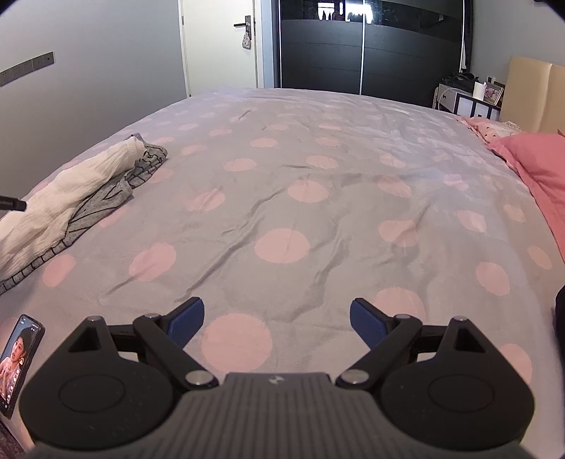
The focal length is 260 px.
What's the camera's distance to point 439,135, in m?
0.786 metres

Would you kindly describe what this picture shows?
A gripper's two black fingers are in front of a grey sheet with pale pink dots, with a cream and grey cloth and a phone on the left, pink fabric on the right, and a white door and a dark glossy cabinet in the background.

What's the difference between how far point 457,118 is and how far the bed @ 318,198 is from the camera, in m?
0.607 metres

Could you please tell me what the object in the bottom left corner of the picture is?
A smartphone

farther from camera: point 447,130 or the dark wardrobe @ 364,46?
the dark wardrobe @ 364,46

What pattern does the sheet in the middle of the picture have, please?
Pale pink dots on grey

